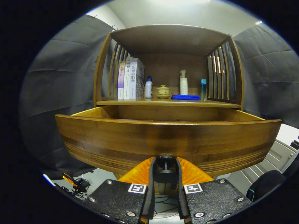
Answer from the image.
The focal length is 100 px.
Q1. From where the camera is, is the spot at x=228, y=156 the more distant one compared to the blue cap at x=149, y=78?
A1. no

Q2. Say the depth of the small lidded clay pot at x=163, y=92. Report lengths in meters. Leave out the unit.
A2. 0.525

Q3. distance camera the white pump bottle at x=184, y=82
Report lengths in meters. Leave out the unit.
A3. 0.530

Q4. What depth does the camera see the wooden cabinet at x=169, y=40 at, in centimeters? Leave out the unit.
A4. 39.6

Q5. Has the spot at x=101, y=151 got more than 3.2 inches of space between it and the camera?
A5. yes

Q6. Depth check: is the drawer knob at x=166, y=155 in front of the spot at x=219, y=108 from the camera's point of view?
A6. yes

